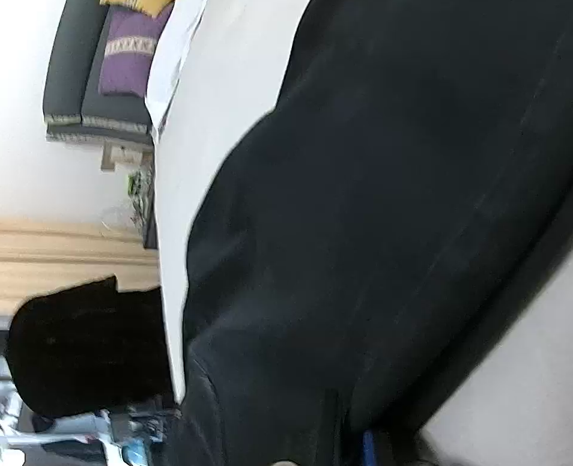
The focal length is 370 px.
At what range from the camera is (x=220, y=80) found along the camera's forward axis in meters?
0.531

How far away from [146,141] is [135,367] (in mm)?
1158

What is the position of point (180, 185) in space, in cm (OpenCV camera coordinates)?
(-20.5, -9.5, 68.9)

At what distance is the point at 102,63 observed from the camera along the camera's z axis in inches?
58.30

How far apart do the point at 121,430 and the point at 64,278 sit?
0.800m

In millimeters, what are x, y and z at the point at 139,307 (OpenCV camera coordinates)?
(-582, 265, 1336)

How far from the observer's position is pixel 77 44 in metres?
1.444

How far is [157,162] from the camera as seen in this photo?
1.245 metres

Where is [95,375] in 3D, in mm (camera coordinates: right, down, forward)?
(-715, 476, 1140)

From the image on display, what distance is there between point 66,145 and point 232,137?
191.8cm

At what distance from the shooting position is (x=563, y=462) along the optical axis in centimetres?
6.7

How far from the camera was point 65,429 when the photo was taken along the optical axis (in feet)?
5.292

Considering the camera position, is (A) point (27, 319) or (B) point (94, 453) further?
(B) point (94, 453)

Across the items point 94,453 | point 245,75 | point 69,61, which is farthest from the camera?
point 94,453

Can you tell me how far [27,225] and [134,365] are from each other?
1.394 m

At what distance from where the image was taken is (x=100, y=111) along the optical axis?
167.3 cm

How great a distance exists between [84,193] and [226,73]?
74.63 inches

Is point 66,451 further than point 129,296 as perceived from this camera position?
Yes

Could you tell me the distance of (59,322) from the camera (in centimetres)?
118.1

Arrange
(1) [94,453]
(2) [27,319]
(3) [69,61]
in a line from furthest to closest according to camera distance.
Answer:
(1) [94,453]
(3) [69,61]
(2) [27,319]

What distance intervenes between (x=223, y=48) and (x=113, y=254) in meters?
1.634

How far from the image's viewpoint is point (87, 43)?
4.785 ft

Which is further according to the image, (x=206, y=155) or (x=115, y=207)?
(x=115, y=207)
